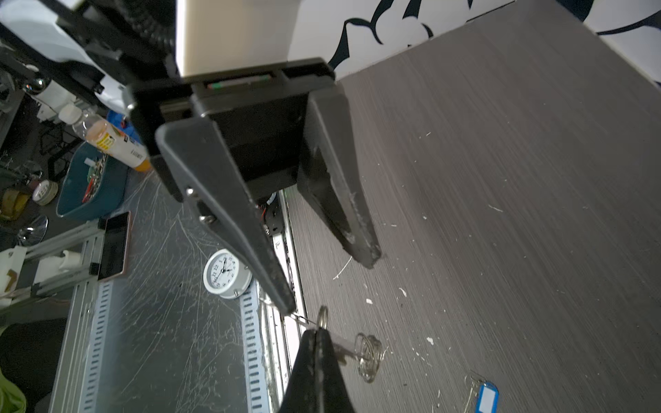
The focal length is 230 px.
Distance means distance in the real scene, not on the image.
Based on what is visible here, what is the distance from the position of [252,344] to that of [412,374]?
27.4 cm

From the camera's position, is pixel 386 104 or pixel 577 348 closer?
pixel 577 348

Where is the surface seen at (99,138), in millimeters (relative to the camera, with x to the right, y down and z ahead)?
(-524, -162, 560)

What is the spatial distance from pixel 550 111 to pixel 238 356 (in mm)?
732

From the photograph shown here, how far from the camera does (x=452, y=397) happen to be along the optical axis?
33.3 centimetres

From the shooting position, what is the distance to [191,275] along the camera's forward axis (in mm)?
511

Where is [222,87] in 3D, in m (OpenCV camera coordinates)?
(-0.042, -0.051, 0.104)

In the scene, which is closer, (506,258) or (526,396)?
(526,396)

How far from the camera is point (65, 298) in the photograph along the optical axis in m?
0.599

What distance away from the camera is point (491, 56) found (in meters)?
0.518

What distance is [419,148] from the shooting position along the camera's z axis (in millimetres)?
483

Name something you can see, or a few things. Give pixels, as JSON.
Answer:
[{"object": "keyring", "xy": [323, 317]}]

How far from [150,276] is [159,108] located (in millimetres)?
573

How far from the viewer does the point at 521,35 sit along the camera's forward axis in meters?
0.519

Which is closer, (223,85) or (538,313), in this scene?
(223,85)

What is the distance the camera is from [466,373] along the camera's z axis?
13.31 inches

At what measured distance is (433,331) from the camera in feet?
1.201

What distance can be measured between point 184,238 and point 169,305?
5.54 inches
